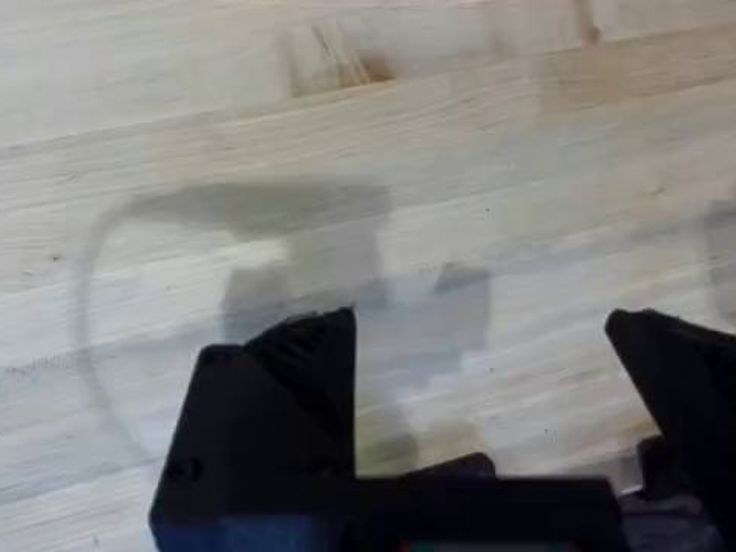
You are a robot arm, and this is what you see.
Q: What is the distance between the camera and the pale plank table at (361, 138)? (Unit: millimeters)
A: Estimated at 398 mm.
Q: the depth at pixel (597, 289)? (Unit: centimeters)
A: Depth: 44.4 cm.
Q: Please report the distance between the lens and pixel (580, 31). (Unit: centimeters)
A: Maybe 42.5 cm.
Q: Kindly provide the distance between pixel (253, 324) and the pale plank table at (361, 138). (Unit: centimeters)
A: It comes to 15.2 cm.
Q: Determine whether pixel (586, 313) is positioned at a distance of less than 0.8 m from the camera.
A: yes
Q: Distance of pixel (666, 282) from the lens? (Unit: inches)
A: Somewhere near 18.0 in.
